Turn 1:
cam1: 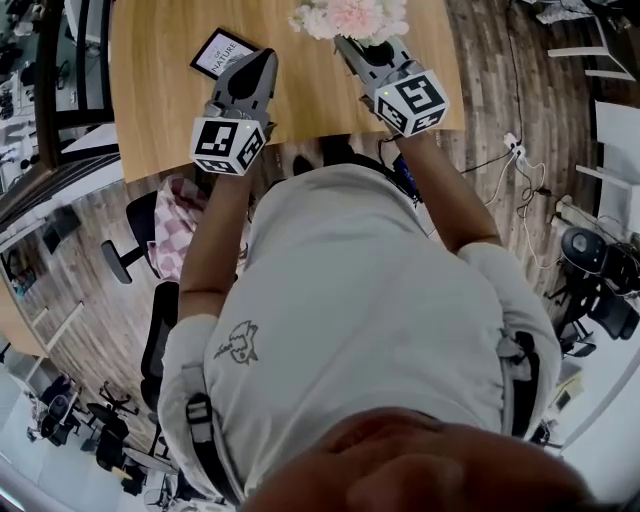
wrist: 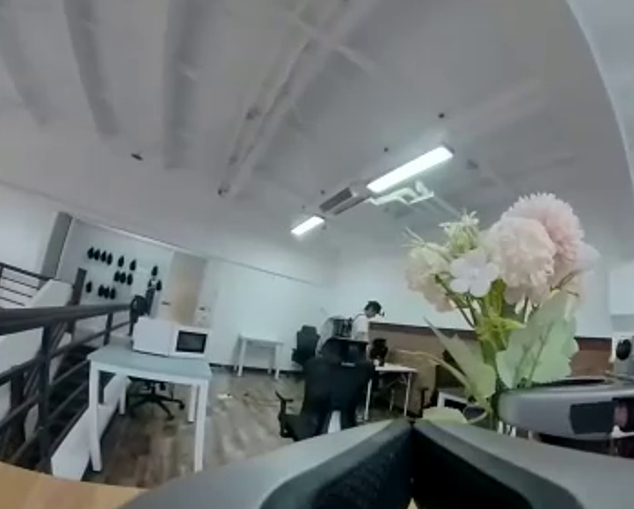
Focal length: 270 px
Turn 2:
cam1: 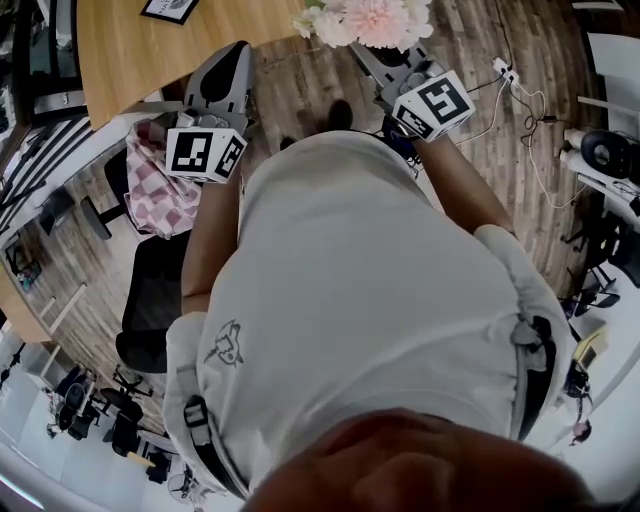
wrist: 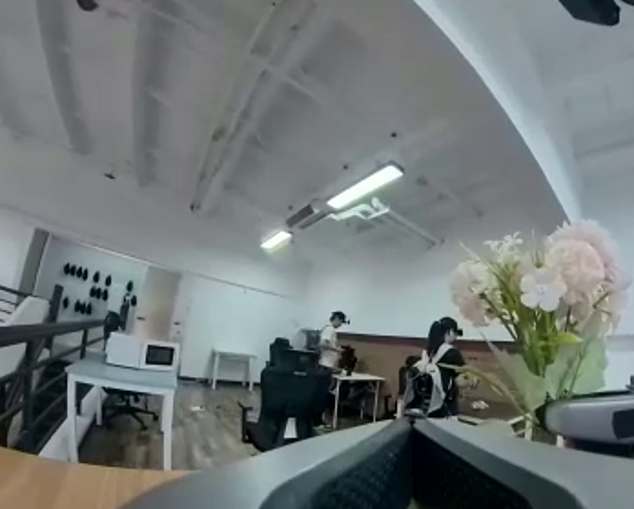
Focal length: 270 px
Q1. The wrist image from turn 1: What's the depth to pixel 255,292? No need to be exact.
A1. around 5.6 m

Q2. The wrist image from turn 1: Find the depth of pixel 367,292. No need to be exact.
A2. around 4.9 m

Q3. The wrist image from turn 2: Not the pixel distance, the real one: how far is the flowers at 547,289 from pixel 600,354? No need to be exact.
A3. around 0.1 m

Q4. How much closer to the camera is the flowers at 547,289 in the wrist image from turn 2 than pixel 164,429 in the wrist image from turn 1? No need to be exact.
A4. 2.1 m

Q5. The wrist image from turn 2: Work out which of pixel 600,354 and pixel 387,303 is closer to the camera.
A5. pixel 600,354

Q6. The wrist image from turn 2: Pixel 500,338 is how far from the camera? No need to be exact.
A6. around 2.4 m

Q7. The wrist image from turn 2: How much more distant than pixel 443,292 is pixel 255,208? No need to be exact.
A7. around 2.0 m

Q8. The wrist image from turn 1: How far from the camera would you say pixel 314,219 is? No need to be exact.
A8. around 4.4 m

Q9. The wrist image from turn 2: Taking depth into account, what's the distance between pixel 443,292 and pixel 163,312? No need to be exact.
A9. around 5.7 m

